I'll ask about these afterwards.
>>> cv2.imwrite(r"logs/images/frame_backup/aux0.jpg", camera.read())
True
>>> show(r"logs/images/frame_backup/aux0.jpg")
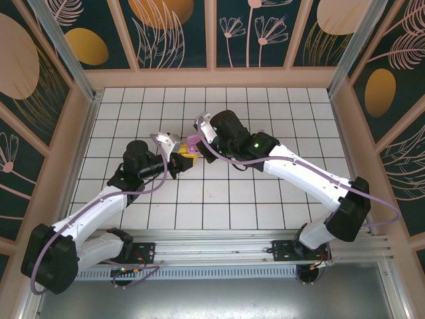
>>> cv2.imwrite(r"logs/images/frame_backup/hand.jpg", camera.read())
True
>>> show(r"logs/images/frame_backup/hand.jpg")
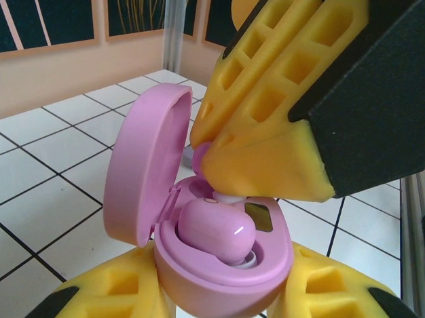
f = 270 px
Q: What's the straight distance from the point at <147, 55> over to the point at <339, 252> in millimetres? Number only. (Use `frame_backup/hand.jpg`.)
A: 700
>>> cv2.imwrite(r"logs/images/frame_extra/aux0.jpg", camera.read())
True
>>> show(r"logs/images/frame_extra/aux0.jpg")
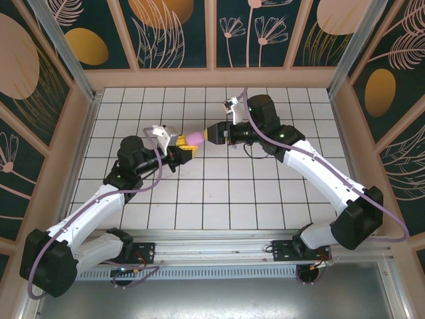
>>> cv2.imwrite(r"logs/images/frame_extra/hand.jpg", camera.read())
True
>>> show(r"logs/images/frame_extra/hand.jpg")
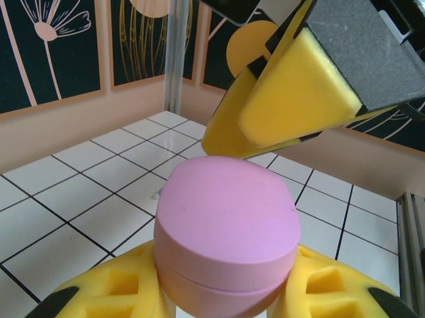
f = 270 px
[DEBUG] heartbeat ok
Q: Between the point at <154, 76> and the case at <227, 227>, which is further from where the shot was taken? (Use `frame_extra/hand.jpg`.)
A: point at <154, 76>
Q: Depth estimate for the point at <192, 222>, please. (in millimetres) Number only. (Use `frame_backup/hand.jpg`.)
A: 68
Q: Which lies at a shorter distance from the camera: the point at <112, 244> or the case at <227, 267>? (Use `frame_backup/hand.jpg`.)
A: case at <227, 267>
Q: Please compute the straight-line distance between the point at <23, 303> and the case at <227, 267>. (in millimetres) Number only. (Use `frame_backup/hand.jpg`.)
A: 307
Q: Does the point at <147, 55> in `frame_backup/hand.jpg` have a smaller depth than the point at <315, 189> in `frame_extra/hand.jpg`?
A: No.
